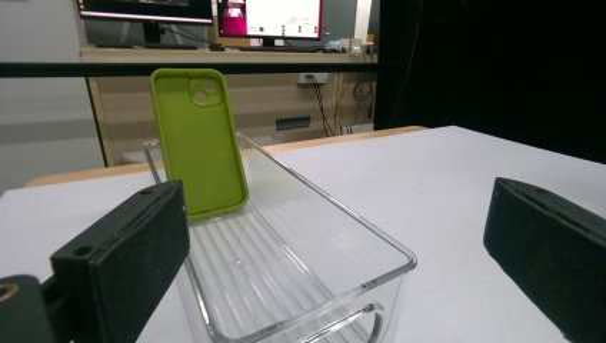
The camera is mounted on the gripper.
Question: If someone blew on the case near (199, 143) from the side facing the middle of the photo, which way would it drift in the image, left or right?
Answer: Left.

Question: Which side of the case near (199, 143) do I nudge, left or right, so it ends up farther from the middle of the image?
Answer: Right.

